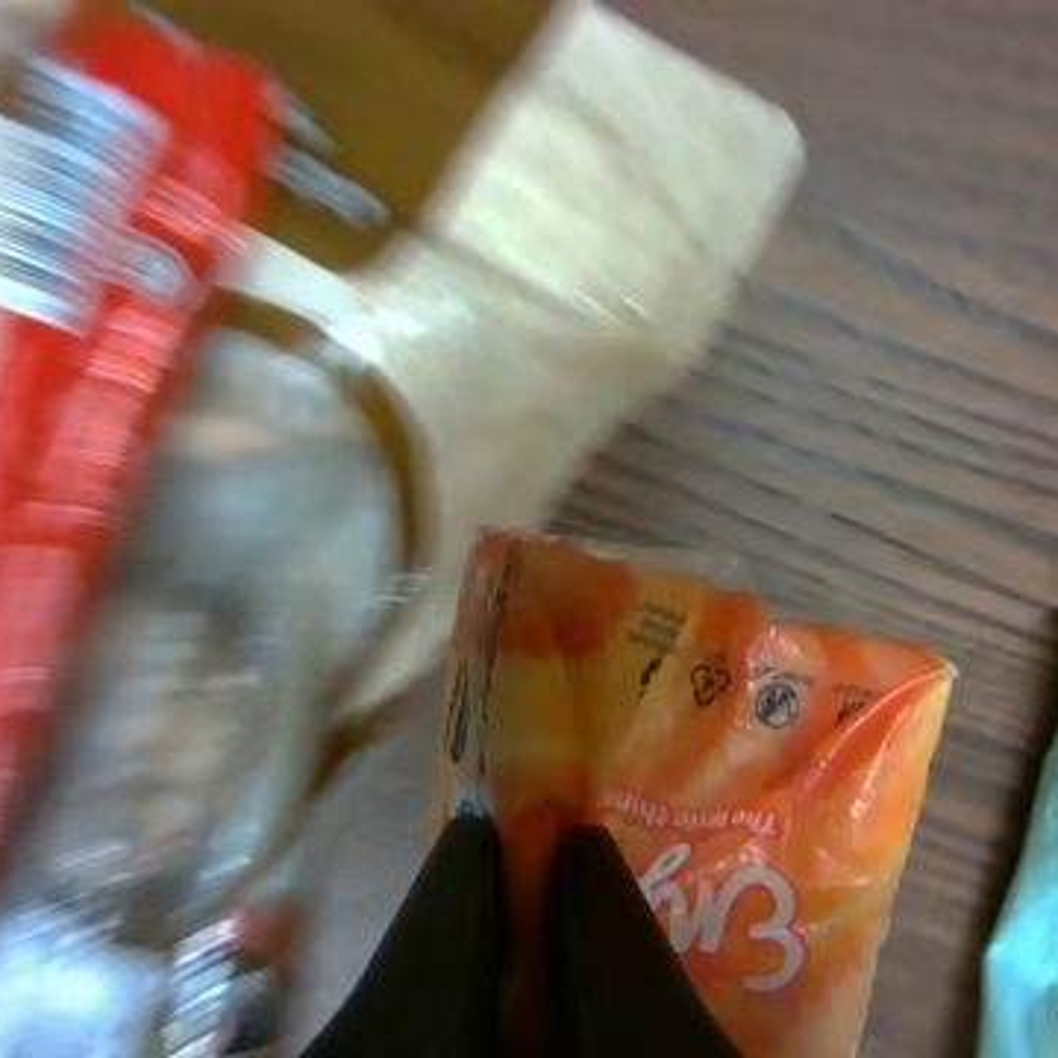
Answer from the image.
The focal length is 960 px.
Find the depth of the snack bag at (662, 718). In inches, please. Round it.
4 in
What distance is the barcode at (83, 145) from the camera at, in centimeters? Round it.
13 cm
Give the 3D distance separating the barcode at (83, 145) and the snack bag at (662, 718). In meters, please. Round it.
0.11 m
